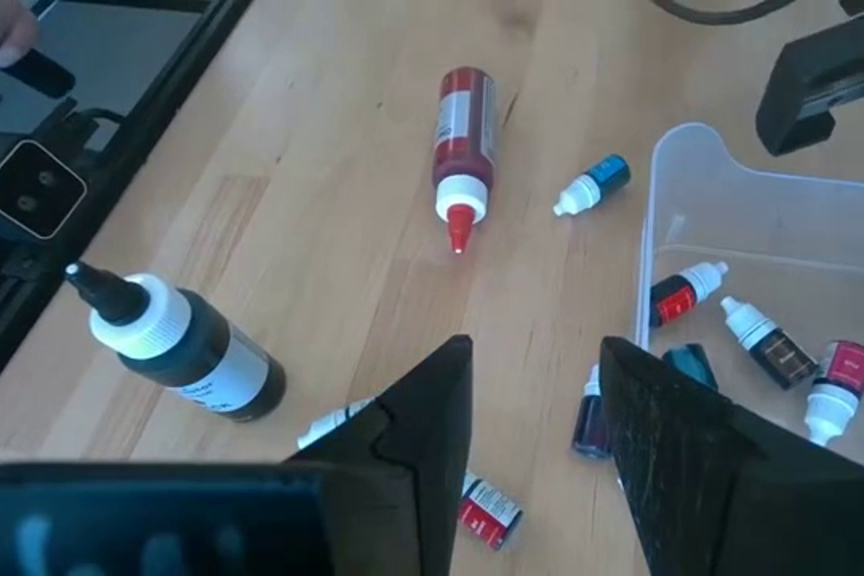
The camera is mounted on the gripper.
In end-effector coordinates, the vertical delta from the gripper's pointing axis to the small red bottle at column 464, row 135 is 3.4 cm up.
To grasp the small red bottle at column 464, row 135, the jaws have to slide left.
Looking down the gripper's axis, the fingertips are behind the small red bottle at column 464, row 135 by 20.2 cm.
